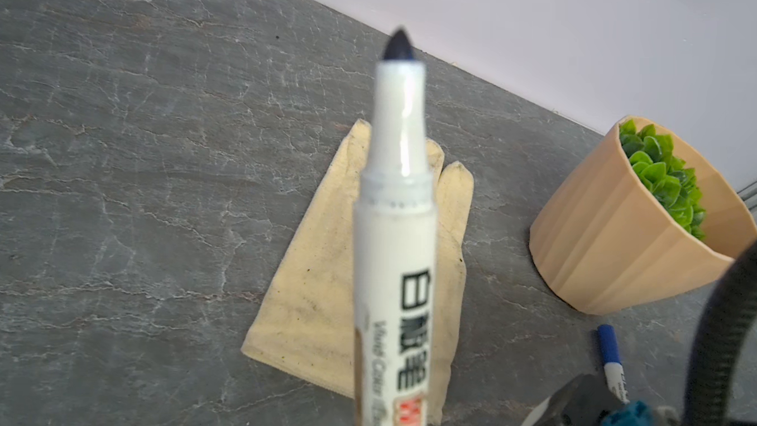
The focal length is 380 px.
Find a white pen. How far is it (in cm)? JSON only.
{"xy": [395, 212], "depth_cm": 5.4}
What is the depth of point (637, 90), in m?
0.55
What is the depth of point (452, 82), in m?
0.48
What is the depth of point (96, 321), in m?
0.21
